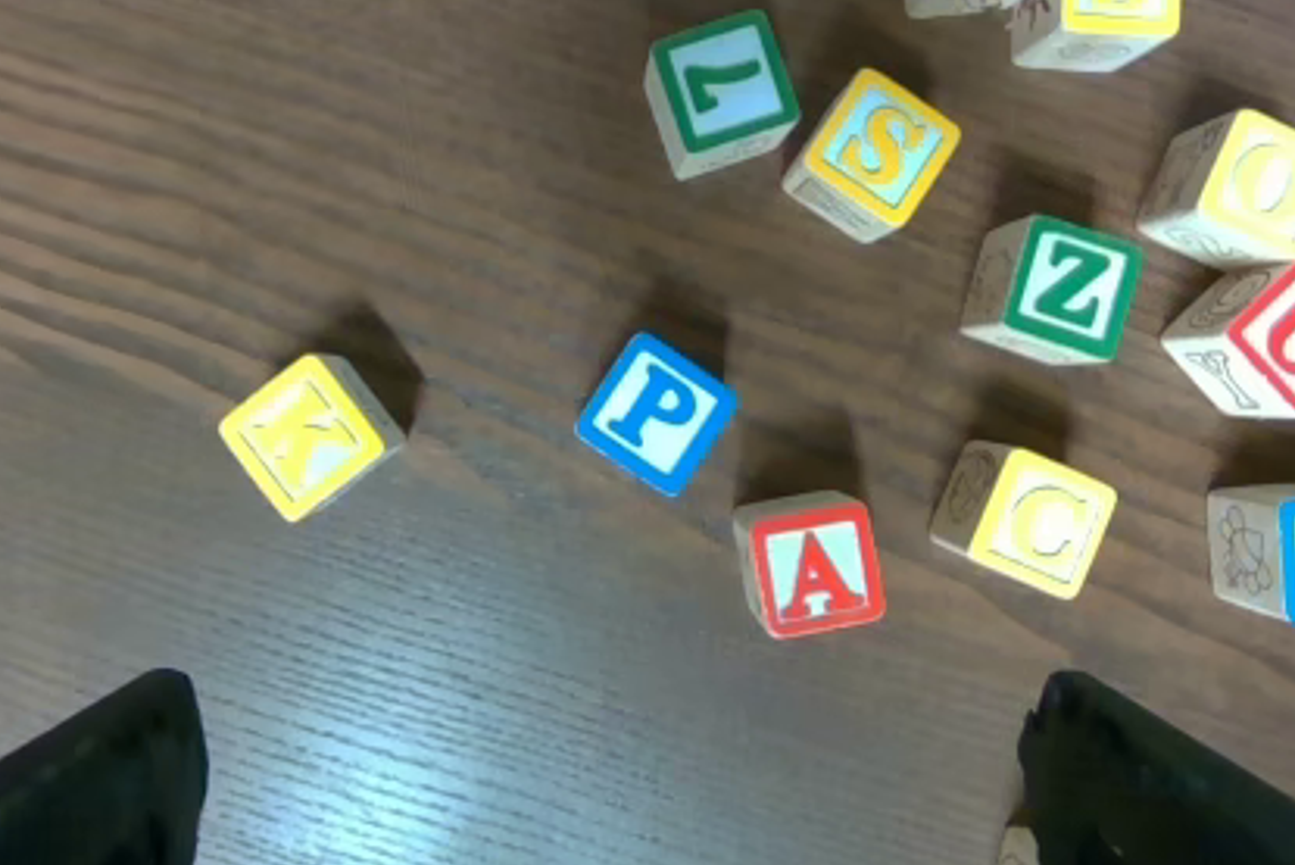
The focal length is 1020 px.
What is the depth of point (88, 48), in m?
0.27
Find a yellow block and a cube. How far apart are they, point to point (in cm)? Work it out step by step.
Yellow block: at (1046, 513), depth ≈ 24.8 cm
Cube: at (1240, 195), depth ≈ 25.1 cm
Offset across the image ≈ 9.3 cm
Depth offset = 25.1 - 24.8 = 0.3 cm
Straight-line distance = √(offset across the image² + depth offset²) = √(9.3² + 0.3²) = 9.3 cm
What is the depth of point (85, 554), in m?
0.27
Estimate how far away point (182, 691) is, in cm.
9.5
